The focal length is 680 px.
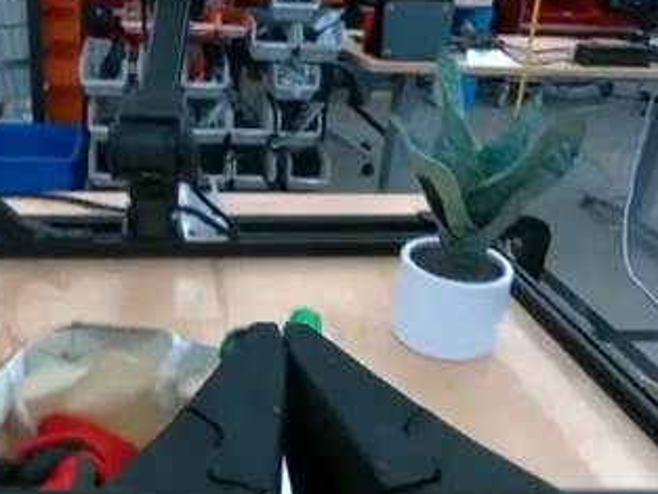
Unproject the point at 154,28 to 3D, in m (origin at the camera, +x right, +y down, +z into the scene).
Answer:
(-0.193, -0.242, 0.727)

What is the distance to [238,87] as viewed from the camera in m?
2.37

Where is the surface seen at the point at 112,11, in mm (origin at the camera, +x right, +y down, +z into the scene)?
(-743, -812, 2240)

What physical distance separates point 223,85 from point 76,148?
0.55 meters

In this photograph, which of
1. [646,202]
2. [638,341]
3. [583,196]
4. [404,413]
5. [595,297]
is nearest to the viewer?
[404,413]

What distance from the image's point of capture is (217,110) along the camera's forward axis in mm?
2323

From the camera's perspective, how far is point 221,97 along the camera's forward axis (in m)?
2.29

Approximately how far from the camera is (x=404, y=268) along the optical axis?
0.62 m

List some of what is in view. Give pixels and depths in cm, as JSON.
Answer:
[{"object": "bag", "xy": [13, 402], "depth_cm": 29.9}]

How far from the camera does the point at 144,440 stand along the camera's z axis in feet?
1.20

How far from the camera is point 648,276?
2826 mm

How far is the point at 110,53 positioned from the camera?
2220mm

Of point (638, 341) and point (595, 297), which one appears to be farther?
point (595, 297)

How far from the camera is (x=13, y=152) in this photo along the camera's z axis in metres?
2.31

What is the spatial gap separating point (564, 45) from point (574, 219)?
33.37 inches

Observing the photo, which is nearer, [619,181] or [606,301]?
[606,301]

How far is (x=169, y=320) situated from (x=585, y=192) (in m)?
3.27

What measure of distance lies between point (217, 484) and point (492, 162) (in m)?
0.53
